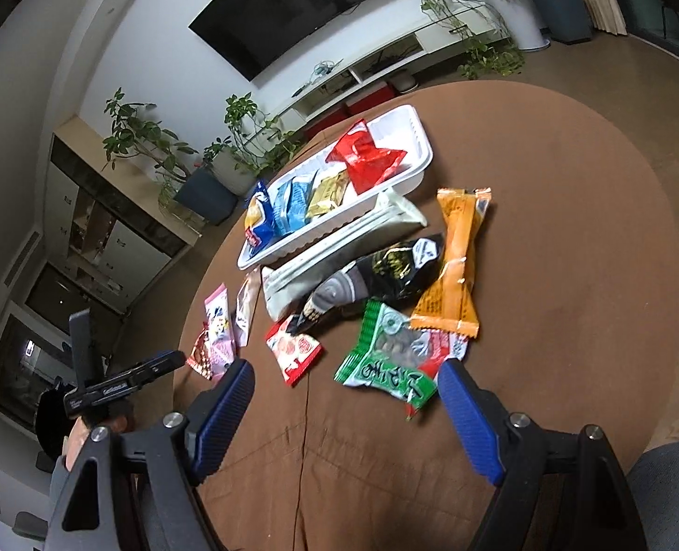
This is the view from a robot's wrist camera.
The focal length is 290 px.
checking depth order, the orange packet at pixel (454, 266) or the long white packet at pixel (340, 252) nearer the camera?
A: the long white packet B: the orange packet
B
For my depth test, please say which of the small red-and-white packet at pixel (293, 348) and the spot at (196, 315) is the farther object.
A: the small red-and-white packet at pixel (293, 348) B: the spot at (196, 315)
B
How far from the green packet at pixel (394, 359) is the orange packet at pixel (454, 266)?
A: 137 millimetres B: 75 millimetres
B
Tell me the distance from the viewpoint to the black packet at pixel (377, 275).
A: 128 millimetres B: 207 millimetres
B
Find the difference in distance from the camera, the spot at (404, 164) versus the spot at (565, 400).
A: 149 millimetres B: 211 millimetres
B
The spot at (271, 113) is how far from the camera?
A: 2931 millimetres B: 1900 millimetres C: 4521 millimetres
B
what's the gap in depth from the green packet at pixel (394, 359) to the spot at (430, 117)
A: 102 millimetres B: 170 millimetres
B
